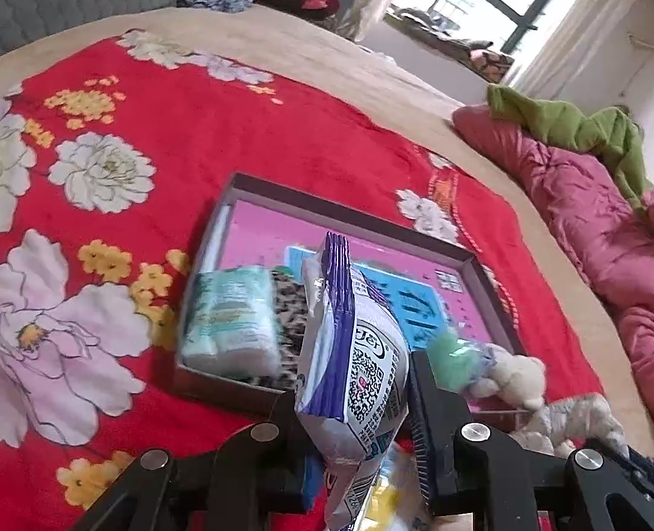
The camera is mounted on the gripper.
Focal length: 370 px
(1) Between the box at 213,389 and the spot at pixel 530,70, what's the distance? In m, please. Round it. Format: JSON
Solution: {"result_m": 3.22}
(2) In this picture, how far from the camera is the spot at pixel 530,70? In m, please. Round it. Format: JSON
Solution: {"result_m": 2.38}
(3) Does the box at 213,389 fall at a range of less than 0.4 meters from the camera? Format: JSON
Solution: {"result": true}
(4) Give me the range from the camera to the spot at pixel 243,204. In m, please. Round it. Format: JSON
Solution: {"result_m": 0.36}
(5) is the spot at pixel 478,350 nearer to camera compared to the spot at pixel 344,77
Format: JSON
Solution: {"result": true}
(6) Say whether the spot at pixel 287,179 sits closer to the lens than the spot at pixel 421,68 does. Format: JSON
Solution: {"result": true}
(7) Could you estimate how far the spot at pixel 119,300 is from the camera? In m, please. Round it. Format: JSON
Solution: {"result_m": 0.22}
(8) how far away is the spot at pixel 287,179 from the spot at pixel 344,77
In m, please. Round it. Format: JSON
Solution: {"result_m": 0.66}
